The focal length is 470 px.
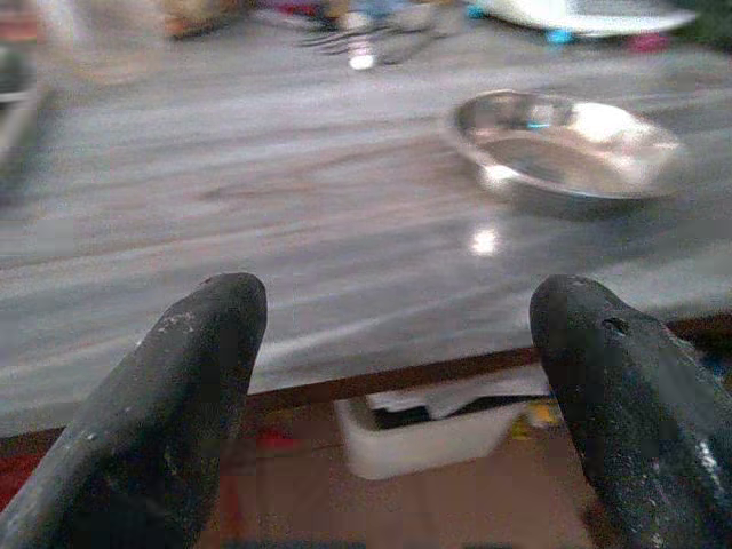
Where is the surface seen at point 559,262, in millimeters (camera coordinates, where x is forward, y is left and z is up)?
(219, -91, 5)

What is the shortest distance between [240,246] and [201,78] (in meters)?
0.22

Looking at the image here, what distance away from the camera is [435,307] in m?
0.20

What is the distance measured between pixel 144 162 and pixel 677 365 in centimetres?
27.5

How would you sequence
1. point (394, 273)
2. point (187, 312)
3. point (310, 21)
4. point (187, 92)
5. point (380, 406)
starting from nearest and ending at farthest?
point (187, 312) → point (394, 273) → point (187, 92) → point (310, 21) → point (380, 406)

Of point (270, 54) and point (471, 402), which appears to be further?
point (471, 402)

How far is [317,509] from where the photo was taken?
2.616 ft

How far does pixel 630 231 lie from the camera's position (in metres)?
0.24

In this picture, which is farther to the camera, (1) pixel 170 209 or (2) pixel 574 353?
(1) pixel 170 209

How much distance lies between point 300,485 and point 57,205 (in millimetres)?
717

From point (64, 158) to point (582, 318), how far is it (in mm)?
290

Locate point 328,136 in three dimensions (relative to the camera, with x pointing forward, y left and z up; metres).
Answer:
(0.302, 0.025, 0.088)

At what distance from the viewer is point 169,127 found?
30.1cm

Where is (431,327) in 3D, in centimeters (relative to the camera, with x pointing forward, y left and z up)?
(18.7, -2.6, -2.2)

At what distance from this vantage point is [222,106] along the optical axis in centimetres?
32.9

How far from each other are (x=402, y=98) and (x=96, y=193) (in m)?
0.22

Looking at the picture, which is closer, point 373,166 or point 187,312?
point 187,312

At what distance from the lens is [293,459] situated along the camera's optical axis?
849mm

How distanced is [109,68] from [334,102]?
177 mm

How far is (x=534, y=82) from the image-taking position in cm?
39.5

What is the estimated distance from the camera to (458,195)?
258 mm

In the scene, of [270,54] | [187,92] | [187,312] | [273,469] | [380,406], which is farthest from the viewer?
[273,469]

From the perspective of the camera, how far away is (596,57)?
0.47 metres
